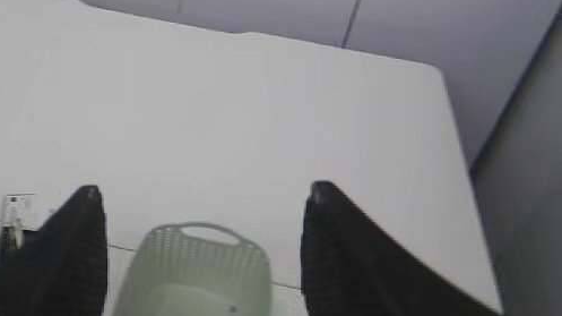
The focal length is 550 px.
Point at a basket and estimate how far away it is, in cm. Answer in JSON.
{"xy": [189, 301], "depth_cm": 67.7}
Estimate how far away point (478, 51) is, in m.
1.187
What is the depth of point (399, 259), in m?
0.086
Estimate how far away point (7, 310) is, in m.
0.073
